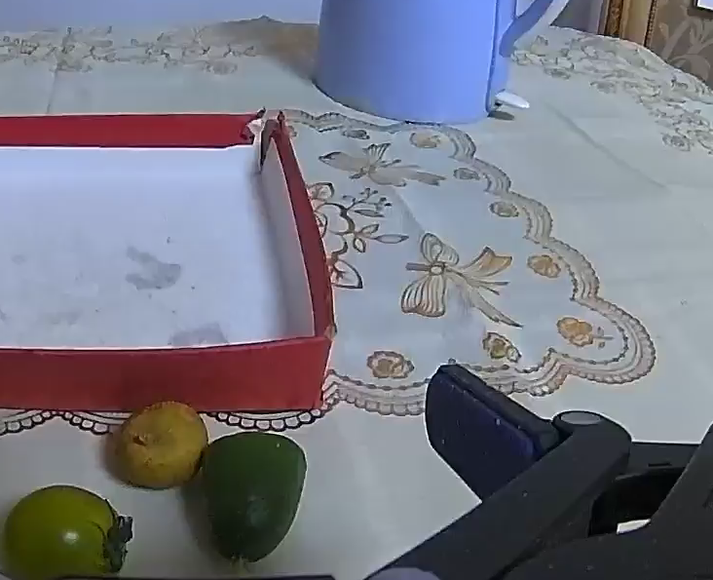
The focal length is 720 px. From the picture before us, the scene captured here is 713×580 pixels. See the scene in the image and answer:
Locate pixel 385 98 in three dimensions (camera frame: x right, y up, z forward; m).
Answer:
(0.023, 0.135, 0.512)

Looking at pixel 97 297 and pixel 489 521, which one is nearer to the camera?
pixel 489 521

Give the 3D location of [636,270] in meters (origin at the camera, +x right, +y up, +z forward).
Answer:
(0.156, 0.007, 0.383)

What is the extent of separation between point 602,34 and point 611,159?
0.515 m

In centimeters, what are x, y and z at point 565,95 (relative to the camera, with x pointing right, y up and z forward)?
(19.1, 16.5, 61.5)

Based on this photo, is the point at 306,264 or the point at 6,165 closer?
the point at 306,264

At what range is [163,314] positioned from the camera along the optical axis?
0.295 metres

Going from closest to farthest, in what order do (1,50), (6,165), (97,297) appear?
(97,297) < (6,165) < (1,50)

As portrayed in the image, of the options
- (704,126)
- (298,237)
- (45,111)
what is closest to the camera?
(298,237)

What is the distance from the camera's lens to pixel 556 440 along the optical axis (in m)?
0.098

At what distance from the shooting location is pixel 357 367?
0.291m

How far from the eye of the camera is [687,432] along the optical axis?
11.07 inches

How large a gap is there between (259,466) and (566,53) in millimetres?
660

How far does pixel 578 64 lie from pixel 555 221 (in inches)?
14.42

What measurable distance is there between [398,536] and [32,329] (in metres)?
0.163

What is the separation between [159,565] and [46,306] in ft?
0.442

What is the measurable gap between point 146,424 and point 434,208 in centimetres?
23.2

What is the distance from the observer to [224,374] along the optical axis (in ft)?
0.793

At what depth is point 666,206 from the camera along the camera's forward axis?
456mm

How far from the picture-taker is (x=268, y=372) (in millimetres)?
246

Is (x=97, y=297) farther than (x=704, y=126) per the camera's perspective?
No

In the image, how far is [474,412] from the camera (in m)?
0.116

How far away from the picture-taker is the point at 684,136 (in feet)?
1.877
